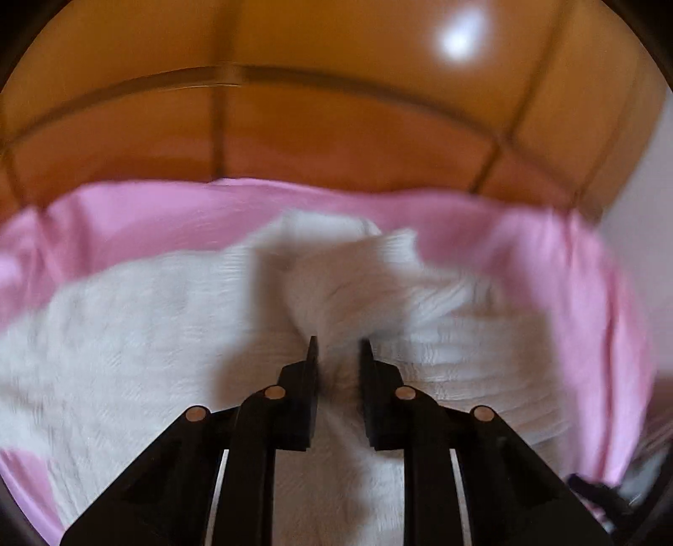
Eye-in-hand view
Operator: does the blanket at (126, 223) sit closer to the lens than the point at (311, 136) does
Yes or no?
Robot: yes
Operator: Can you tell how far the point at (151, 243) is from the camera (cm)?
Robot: Estimated at 20.7 cm.
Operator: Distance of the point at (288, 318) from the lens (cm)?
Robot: 18.0 cm or so.
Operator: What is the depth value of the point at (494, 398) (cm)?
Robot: 16.0 cm or so.
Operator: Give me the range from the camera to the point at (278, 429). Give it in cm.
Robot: 6.9 cm.
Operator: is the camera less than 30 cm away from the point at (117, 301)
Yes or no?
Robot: yes
